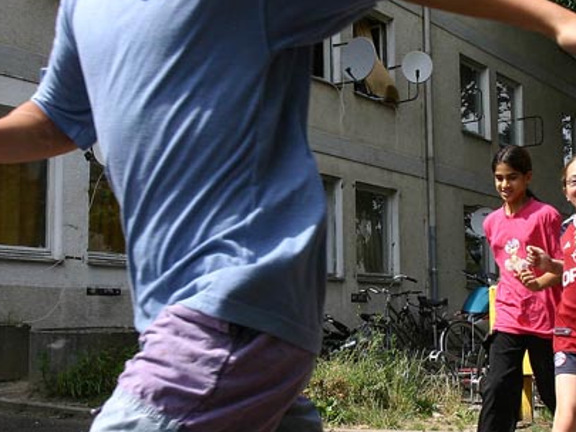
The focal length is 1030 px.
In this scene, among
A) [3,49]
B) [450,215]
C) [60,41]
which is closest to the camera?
[60,41]

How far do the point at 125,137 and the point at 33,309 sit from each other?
1097 centimetres

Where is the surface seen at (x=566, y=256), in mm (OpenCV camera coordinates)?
(1503, 219, 5434)

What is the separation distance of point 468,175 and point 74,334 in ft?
43.1

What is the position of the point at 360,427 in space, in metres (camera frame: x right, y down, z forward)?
(0.59, 1.72, 8.35)

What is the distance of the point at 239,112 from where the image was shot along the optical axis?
1.85 meters

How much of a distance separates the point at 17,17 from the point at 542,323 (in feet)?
29.8

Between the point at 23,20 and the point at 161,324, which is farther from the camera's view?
the point at 23,20

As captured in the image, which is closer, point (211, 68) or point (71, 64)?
point (211, 68)

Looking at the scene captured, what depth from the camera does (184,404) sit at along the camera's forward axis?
1.72m

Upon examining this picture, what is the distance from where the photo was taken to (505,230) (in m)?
5.88

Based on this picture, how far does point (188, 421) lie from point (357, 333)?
11612mm

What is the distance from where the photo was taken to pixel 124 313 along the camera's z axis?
13.6 metres

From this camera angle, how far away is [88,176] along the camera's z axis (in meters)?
13.3

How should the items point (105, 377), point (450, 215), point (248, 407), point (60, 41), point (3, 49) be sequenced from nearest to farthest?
point (248, 407) → point (60, 41) → point (105, 377) → point (3, 49) → point (450, 215)

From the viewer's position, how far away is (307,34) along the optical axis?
192 cm

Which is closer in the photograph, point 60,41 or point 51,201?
point 60,41

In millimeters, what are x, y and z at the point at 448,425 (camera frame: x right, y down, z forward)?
(1337, 1749, 8460)

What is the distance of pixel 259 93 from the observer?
1.87 meters

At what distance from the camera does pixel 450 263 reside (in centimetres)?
2065

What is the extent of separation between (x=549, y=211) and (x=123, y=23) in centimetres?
431

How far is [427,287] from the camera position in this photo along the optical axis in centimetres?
1970

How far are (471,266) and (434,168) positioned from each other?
8.31 feet
